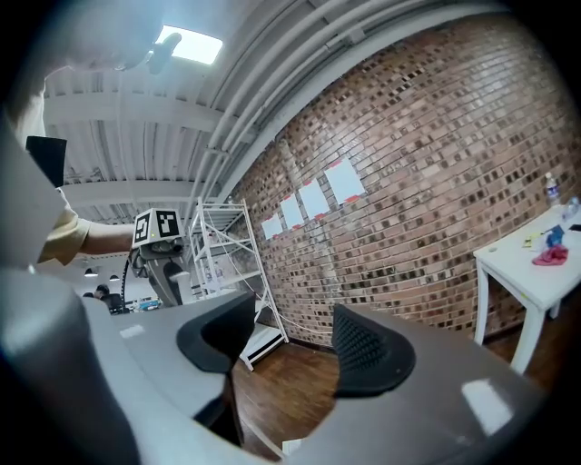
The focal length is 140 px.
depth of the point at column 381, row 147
0.722 m
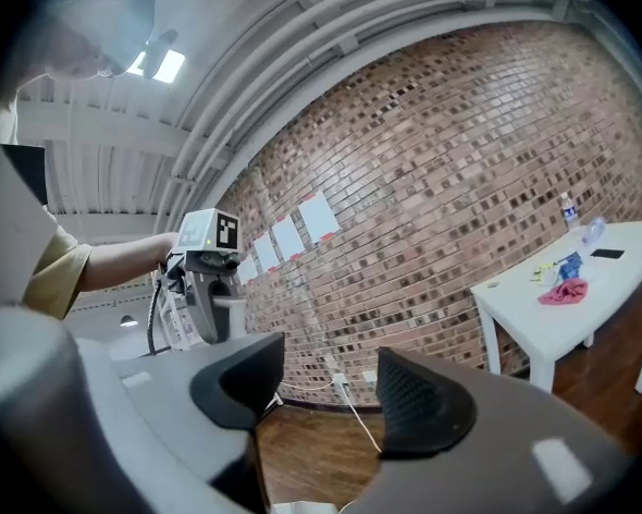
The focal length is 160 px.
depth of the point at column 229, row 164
1.531 m
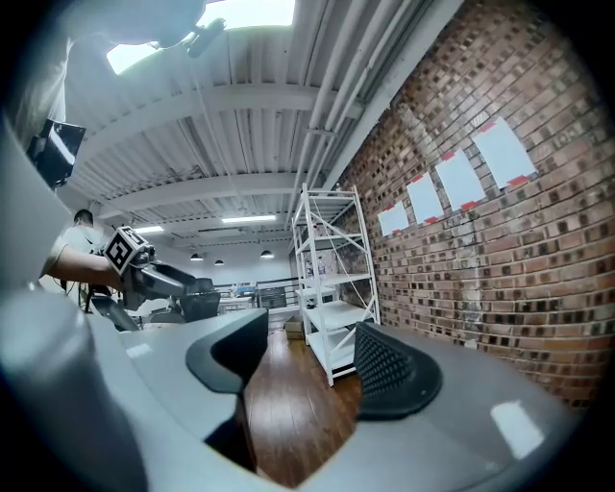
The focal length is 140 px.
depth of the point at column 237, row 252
4.912 m
